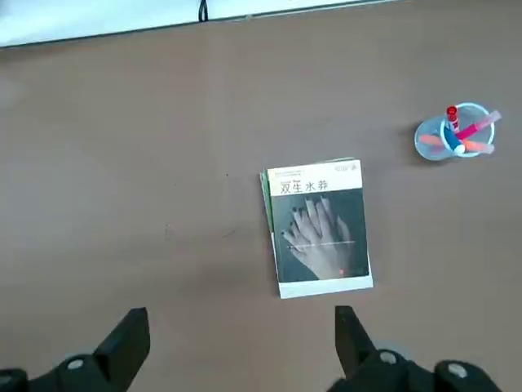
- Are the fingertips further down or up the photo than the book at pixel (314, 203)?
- Down
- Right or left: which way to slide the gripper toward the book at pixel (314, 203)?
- Right
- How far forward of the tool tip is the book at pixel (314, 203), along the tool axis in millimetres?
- 418 mm
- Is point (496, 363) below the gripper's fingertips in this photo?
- Yes
